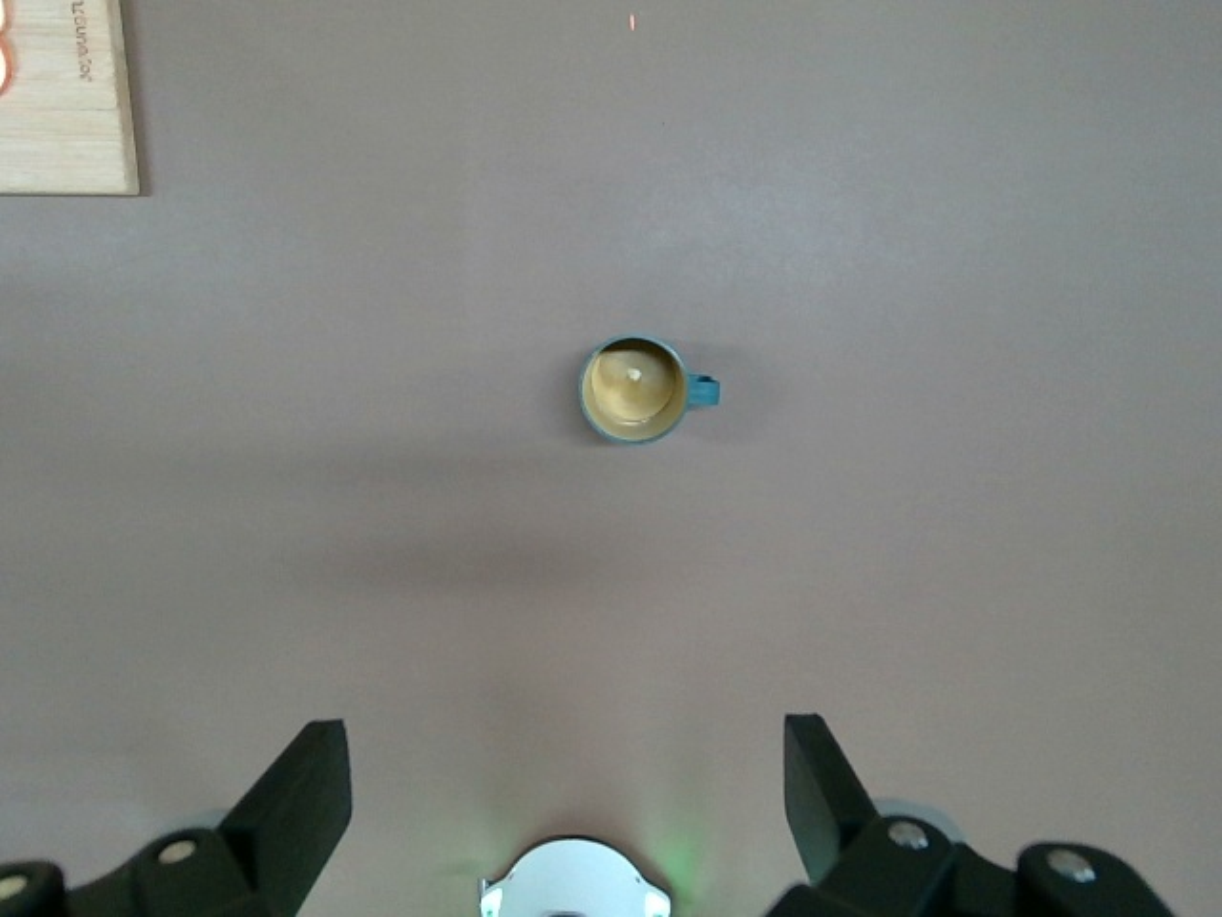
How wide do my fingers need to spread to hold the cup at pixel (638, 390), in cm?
roughly 9.2 centimeters
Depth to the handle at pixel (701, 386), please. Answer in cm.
roughly 61.4 centimeters
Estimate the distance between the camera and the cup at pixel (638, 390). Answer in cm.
roughly 63.8 centimeters
